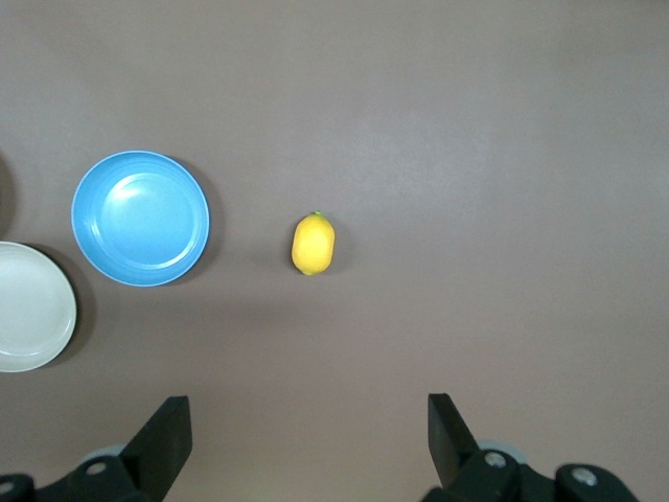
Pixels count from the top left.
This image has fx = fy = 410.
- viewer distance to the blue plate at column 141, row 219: 60.2 centimeters
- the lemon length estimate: 9.1 centimeters
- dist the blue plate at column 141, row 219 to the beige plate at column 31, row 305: 21.5 centimeters
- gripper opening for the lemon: 5.9 centimeters
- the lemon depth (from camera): 56.1 centimeters
